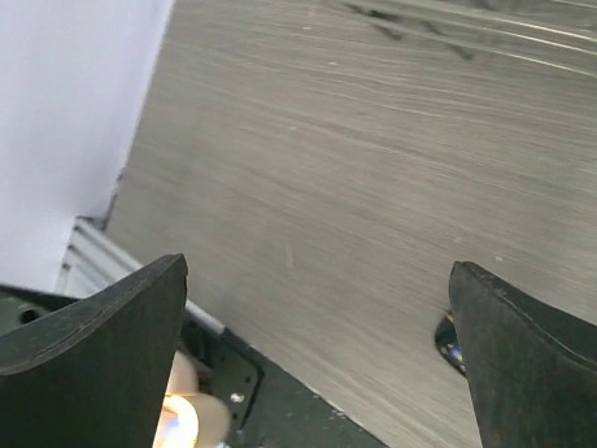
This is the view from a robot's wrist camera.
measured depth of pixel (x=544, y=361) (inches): 3
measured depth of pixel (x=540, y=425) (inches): 3
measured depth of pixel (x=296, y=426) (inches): 18
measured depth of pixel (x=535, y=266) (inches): 14
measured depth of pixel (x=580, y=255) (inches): 13
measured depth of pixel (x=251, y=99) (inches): 21
